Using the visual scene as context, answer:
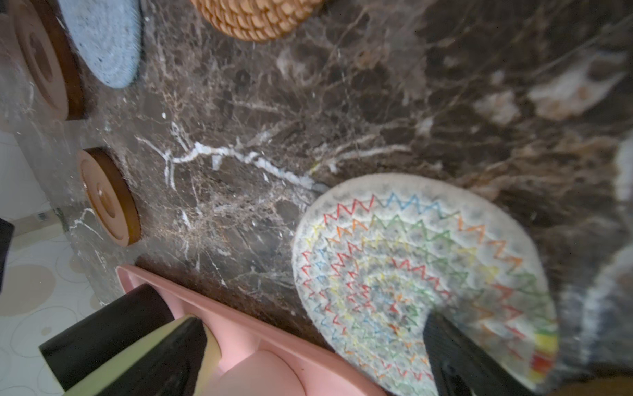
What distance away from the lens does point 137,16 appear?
0.445 ft

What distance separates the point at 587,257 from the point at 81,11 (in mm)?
298

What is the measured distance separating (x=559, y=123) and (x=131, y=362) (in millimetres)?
296

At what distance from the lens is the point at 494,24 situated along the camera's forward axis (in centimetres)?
6.3

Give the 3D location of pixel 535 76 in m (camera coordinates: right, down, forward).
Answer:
(0.059, -0.031, 0.063)

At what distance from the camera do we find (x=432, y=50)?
0.237ft

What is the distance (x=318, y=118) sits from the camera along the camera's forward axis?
0.100 meters

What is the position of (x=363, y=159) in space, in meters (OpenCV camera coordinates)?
(0.019, -0.015, 0.095)

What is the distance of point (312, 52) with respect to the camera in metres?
0.092

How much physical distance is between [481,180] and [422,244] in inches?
1.10

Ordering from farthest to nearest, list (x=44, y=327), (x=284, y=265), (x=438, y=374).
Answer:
(x=44, y=327), (x=284, y=265), (x=438, y=374)

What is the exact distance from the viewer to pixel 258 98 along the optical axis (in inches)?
4.45

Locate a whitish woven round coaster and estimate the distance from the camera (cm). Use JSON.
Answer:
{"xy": [413, 271], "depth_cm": 9.1}

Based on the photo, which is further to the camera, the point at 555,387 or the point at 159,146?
the point at 159,146

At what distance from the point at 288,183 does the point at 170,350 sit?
3.05 inches

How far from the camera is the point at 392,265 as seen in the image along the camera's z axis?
3.77 inches

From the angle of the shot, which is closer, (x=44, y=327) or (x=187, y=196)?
(x=187, y=196)

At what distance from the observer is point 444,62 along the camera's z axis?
0.072 meters
